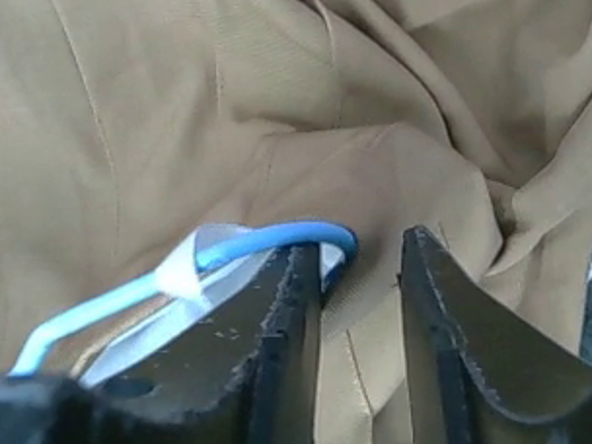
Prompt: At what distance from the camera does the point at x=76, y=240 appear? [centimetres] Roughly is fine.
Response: Maybe 27 cm.

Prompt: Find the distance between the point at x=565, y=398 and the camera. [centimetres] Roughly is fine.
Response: Roughly 7 cm.

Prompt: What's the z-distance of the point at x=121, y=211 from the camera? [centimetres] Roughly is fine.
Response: 27 cm or so.

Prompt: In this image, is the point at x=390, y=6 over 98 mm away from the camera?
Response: yes

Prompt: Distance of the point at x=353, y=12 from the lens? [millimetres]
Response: 237 mm or so.

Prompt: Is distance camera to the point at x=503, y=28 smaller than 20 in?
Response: yes

